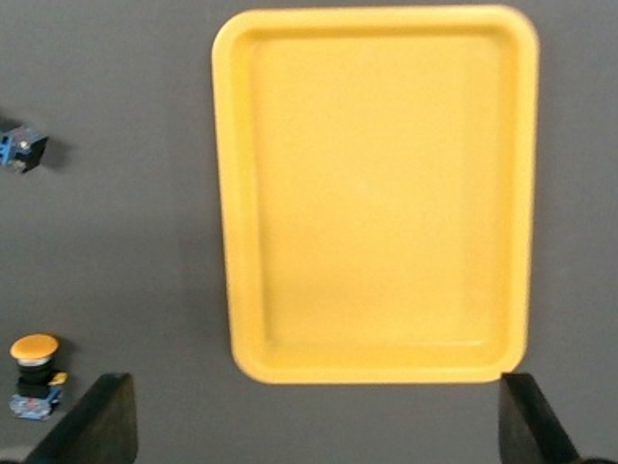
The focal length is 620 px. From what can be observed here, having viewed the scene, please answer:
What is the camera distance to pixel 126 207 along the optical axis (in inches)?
23.09

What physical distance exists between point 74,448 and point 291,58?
1.454 ft

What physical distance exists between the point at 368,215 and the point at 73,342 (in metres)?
0.32

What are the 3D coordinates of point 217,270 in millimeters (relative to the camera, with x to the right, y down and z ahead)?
(-85, 35, 596)

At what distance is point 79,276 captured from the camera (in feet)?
2.01

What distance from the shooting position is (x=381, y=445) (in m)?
0.64

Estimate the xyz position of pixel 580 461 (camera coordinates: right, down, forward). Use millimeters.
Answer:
(49, 41, 112)

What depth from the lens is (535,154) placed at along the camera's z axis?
532 mm

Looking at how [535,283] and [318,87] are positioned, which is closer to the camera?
[318,87]

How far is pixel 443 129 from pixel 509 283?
149 millimetres

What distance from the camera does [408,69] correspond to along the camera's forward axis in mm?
519

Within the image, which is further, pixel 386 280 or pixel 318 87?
pixel 386 280

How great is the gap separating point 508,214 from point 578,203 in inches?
2.66

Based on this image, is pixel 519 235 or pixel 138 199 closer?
pixel 519 235

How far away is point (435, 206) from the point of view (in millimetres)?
554

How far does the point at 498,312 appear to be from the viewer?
0.57 metres

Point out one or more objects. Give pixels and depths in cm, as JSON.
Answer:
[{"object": "yellow tray", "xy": [376, 195], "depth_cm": 55.6}]

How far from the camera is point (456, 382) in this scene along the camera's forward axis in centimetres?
60.8
